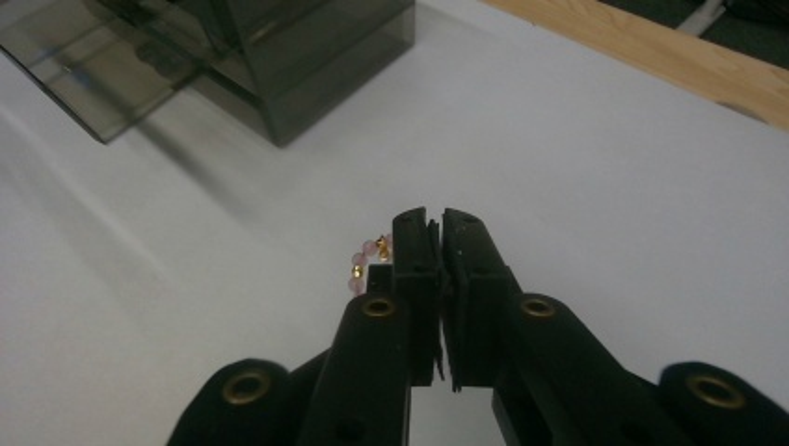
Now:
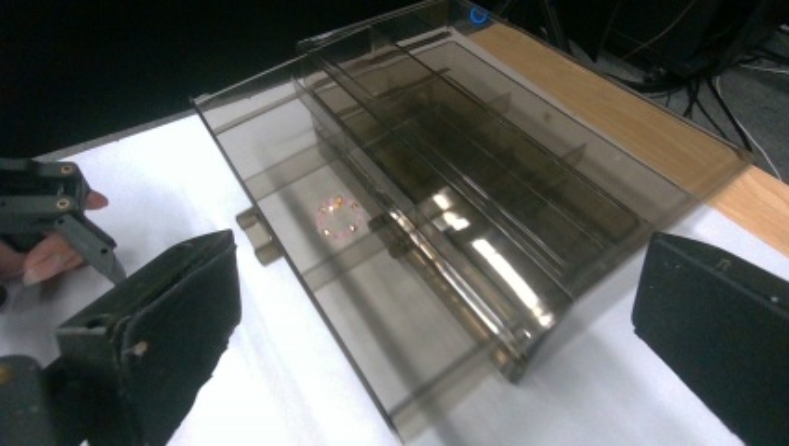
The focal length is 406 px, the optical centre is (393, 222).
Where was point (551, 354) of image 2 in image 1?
[319, 122]
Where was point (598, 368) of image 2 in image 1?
[360, 123]
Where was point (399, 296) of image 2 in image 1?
[179, 112]
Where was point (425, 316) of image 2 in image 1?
[204, 121]
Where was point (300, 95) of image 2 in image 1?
out of view
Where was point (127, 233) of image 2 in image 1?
out of view
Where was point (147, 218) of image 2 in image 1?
out of view
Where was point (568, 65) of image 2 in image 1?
out of view
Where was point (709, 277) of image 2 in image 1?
on the gripper
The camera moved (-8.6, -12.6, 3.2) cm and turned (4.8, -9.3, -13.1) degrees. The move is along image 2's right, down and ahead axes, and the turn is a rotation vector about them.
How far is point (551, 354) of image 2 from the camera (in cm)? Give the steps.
Match in image 1: (319, 122)
Lens distortion: small
With the camera's turn undone = (319, 122) rotated by (-4.8, 9.3, 13.1) degrees = (406, 152)
Shift in y = 152 - 354 = -202 px
Pixels from centre = 152 - 222 = -70 px
Depth = (focal length × move down - pixels from centre × move ahead) / shift = (406 × (-12.6) - (-70) × 3.2) / (-202) = (-5115.6 - (-224)) / (-202) = -4891.6 / (-202) = 24.2 cm
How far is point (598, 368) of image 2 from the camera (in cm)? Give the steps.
Match in image 1: (360, 123)
Lens distortion: small
With the camera's turn undone = (360, 123) rotated by (-4.8, 9.3, 13.1) degrees = (445, 160)
Shift in y = 160 - 368 = -208 px
Pixels from centre = 160 - 222 = -62 px
Depth = (focal length × move down - pixels from centre × move ahead) / shift = (406 × (-12.6) - (-62) × 3.2) / (-208) = (-5115.6 - (-198.4)) / (-208) = -4917.2 / (-208) = 23.6 cm
